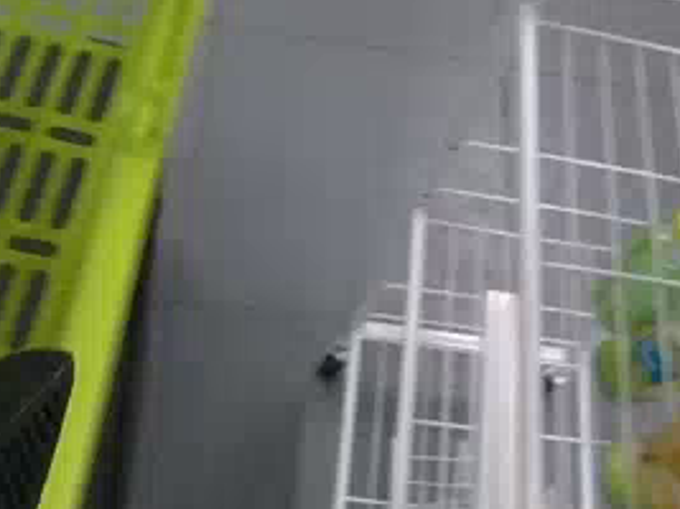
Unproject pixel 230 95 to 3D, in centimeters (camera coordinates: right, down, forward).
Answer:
(-14.8, -21.9, 138.4)

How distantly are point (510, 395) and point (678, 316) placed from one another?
0.14 meters

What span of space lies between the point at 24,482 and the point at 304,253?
1.15 m

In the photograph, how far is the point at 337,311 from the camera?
4.178 feet

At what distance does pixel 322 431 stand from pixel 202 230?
0.957 ft

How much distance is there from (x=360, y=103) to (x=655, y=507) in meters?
1.00

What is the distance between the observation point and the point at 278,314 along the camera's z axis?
1.26m

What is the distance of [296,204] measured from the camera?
1.33 meters

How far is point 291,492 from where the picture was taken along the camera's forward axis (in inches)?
46.19

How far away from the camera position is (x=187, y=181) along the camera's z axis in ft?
4.33

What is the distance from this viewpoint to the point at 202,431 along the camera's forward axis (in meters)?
1.19

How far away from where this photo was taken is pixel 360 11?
4.848ft

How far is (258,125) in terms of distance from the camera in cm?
136.8

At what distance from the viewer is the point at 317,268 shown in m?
1.29

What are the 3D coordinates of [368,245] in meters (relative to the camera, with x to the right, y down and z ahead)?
(0.038, -0.013, 1.317)

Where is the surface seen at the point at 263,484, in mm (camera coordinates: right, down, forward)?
(-81, 251, 1173)
